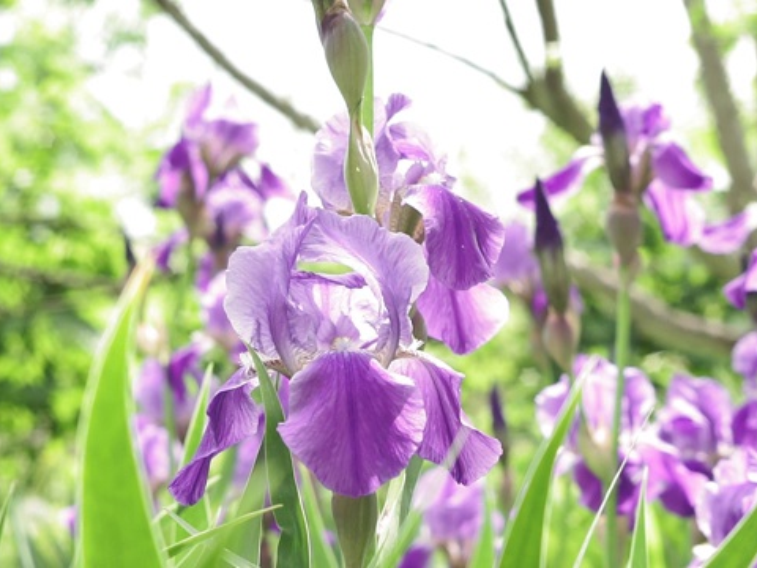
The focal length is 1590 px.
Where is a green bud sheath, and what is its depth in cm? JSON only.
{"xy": [361, 169], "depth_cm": 59.6}
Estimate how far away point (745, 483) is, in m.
0.773
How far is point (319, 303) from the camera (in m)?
0.614
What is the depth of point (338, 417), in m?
0.558
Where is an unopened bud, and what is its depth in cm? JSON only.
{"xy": [551, 253], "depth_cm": 91.8}
